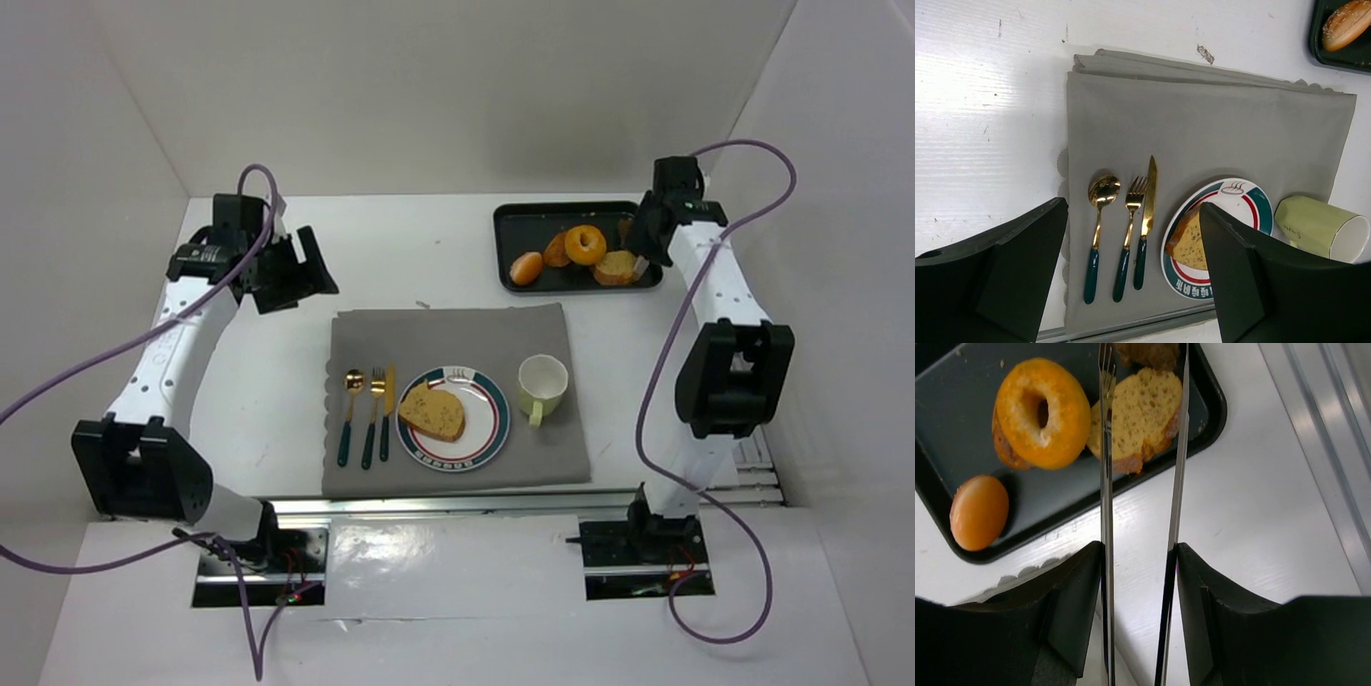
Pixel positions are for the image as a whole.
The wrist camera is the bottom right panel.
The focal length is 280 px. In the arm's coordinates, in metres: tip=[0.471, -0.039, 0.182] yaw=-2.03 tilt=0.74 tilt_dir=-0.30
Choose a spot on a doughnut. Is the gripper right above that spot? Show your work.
Doughnut: at (1042, 411)
Going straight down, the gripper lands at: (1166, 509)
Error right in the picture ≈ -0.113 m
Error up in the picture ≈ 0.098 m
Picture right, in the arm's axes = (cos(yaw), sin(yaw)) = (cos(-2.03), sin(-2.03)) = (-0.443, -0.896)
Picture up, in the arm's axes = (-sin(yaw), cos(yaw)) = (0.896, -0.443)
Move = error right * picture right + error up * picture up = -0.113 * (-0.443, -0.896) + 0.098 * (0.896, -0.443) = (0.138, 0.058) m
Goal = tip + move = (0.471, -0.039) + (0.138, 0.058) = (0.609, 0.019) m
Distance to move = sqrt(0.138^2 + 0.058^2) = 0.150 m
Lined up (within 0.02 m)? 0.150 >= 0.02, so no
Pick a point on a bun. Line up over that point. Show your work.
Bun: at (979, 511)
Going straight down, the gripper lands at: (1166, 509)
Error right in the picture ≈ -0.191 m
Error up in the picture ≈ 0.002 m
Picture right, in the arm's axes = (cos(yaw), sin(yaw)) = (cos(-2.03), sin(-2.03)) = (-0.443, -0.896)
Picture up, in the arm's axes = (-sin(yaw), cos(yaw)) = (0.896, -0.443)
Move = error right * picture right + error up * picture up = -0.191 * (-0.443, -0.896) + 0.002 * (0.896, -0.443) = (0.086, 0.170) m
Goal = tip + move = (0.471, -0.039) + (0.086, 0.170) = (0.557, 0.131) m
Distance to move = sqrt(0.086^2 + 0.170^2) = 0.191 m
Lined up already (within 0.02 m)? 0.191 >= 0.02, so no
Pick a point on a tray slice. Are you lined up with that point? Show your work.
Tray slice: at (1143, 411)
Going straight down, the gripper lands at: (1166, 509)
Error right in the picture ≈ -0.020 m
Error up in the picture ≈ 0.098 m
Picture right, in the arm's axes = (cos(yaw), sin(yaw)) = (cos(-2.03), sin(-2.03)) = (-0.443, -0.896)
Picture up, in the arm's axes = (-sin(yaw), cos(yaw)) = (0.896, -0.443)
Move = error right * picture right + error up * picture up = -0.020 * (-0.443, -0.896) + 0.098 * (0.896, -0.443) = (0.097, -0.025) m
Goal = tip + move = (0.471, -0.039) + (0.097, -0.025) = (0.568, -0.064) m
Distance to move = sqrt(0.097^2 + (-0.025)^2) = 0.100 m
Lined up (within 0.02 m)? 0.100 >= 0.02, so no
